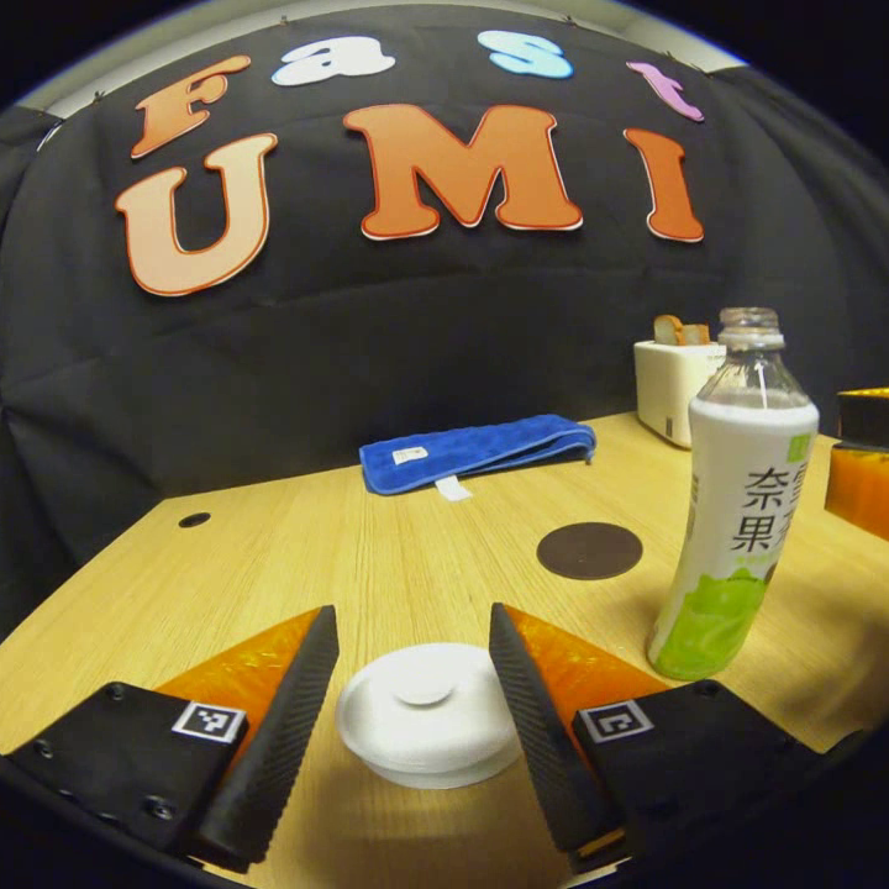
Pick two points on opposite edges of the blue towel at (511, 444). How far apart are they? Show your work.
Actual span ≈ 35.8 cm
Edges: (364, 471), (593, 430)
Span in the image = √((593 − 364)² + (471 − 430)²) = 233 px
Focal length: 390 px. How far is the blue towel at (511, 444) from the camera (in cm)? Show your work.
Depth = focal length × actual span ÷ span in the image = 390 × 35.8 ÷ 233 = 59.9 cm
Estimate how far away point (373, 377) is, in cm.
62.6
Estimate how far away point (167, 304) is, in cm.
53.1
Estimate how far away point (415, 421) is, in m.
0.66
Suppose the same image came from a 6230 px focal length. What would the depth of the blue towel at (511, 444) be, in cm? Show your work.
Depth = focal length × actual span ÷ span in the image = 6230 × 35.8 ÷ 233 = 957.2 cm
